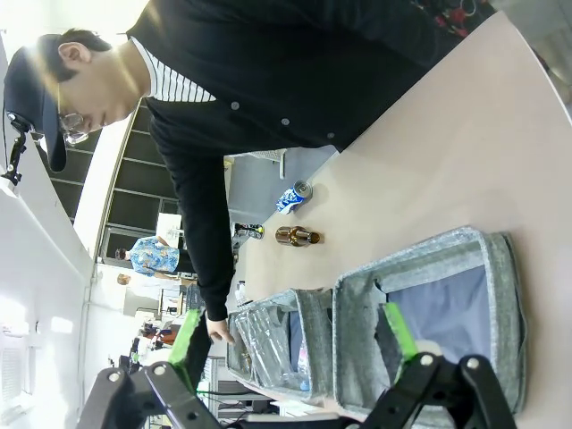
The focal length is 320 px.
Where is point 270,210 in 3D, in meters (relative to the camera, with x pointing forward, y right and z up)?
(3.761, -0.188, 0.112)

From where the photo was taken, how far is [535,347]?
0.854ft

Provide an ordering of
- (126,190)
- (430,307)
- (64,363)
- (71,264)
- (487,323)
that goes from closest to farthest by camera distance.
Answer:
1. (487,323)
2. (430,307)
3. (64,363)
4. (71,264)
5. (126,190)

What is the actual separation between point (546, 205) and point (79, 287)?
5.716 meters

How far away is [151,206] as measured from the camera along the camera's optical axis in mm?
6079

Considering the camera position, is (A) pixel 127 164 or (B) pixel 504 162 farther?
(A) pixel 127 164

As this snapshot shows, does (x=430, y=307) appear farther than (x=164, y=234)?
No

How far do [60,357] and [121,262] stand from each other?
2.480 meters

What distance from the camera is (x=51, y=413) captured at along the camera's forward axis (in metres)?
2.624

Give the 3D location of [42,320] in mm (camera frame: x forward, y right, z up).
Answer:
(2806, -2783, -1145)

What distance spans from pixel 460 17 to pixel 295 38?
2.552 ft

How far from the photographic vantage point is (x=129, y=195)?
19.270 feet

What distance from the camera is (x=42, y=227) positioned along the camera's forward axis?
9.173ft

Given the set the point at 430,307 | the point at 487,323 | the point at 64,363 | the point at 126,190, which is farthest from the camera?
the point at 126,190

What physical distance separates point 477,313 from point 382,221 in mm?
259

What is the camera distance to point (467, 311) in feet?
1.160

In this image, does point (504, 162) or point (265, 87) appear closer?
point (504, 162)

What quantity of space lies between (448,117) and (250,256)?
0.964m

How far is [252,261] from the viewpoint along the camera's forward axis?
124.1 centimetres

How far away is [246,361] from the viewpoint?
1081 mm

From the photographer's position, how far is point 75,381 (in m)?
3.814

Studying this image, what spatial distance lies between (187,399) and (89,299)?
240.10 inches

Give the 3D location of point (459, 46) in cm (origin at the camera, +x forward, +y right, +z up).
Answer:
(41.6, 28.1, 28.0)
